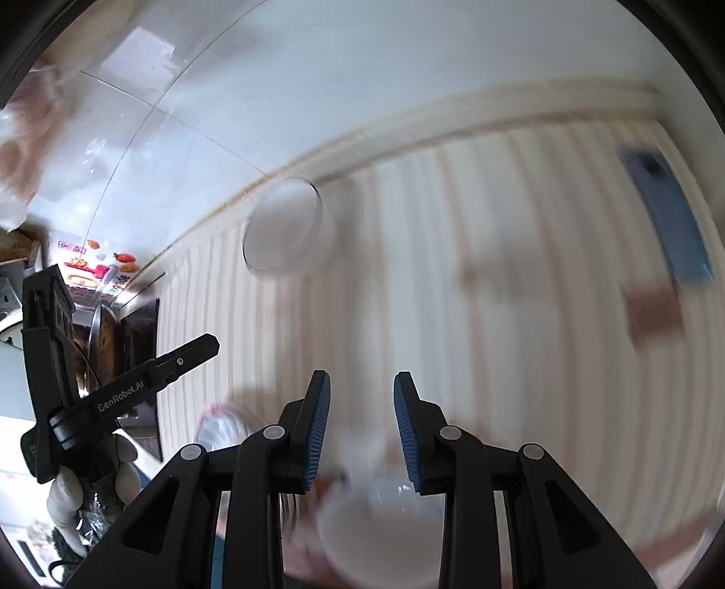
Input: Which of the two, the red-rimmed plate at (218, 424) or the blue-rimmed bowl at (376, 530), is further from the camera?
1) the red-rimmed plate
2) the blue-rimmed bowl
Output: 1
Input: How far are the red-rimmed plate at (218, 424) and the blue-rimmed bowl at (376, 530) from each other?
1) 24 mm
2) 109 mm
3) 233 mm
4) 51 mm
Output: 3
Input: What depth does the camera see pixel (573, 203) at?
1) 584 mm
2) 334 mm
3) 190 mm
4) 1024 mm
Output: 3
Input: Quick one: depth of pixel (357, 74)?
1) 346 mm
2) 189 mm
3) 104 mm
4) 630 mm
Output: 2
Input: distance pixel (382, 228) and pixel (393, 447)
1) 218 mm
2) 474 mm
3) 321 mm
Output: 1
